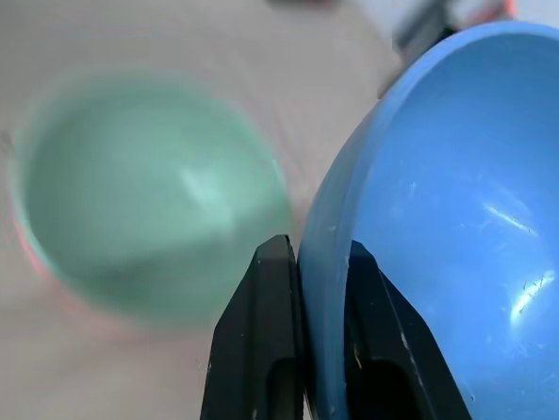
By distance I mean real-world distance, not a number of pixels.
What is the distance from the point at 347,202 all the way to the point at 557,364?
14.1 centimetres

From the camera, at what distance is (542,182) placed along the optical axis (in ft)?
0.480

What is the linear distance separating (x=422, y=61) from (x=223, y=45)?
0.385 meters

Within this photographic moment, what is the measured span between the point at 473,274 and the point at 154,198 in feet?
0.641

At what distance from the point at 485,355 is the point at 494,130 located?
8.5cm

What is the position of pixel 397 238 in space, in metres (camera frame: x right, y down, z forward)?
(0.041, 0.010, 0.131)

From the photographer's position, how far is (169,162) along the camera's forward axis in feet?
0.894

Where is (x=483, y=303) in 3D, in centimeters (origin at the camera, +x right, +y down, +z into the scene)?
(8.0, 3.7, 14.8)

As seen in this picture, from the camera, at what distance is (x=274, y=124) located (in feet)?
1.254

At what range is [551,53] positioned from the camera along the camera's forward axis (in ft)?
0.302

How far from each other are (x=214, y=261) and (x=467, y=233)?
0.160 m

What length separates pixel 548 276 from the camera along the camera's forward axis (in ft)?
0.503

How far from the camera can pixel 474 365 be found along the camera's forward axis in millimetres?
143

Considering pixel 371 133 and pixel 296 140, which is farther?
pixel 296 140

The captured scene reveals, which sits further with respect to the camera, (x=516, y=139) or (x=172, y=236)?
(x=172, y=236)

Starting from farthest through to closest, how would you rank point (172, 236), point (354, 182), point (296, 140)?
1. point (296, 140)
2. point (172, 236)
3. point (354, 182)

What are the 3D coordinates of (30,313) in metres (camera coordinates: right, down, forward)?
(-0.132, 0.055, 0.192)

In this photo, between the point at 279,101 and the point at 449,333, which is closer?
the point at 449,333

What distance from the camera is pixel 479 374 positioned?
0.143 m

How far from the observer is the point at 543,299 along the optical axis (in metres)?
0.152

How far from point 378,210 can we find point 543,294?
0.086 meters

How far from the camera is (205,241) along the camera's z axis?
25.6cm

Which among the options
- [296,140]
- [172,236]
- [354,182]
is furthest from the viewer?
[296,140]
